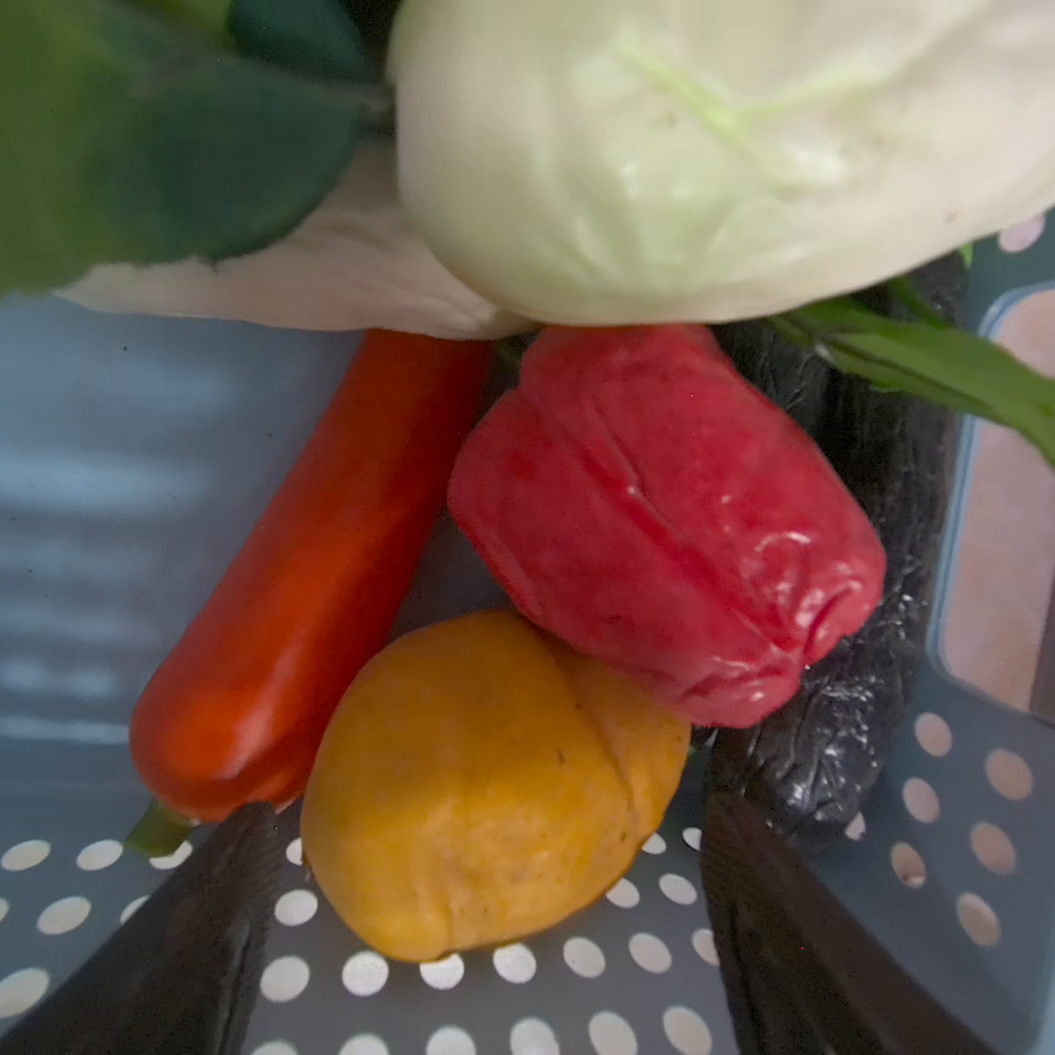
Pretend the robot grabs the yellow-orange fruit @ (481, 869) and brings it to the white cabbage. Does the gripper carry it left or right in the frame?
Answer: right
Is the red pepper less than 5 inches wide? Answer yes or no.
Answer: yes
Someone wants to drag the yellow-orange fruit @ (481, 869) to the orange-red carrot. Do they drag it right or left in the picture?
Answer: left
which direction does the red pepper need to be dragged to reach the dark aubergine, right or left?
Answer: right
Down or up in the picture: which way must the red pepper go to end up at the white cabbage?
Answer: up
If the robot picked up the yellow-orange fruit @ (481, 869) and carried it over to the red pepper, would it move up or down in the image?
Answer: up
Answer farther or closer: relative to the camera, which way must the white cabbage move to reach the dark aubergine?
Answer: farther
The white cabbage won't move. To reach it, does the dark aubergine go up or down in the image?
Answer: up
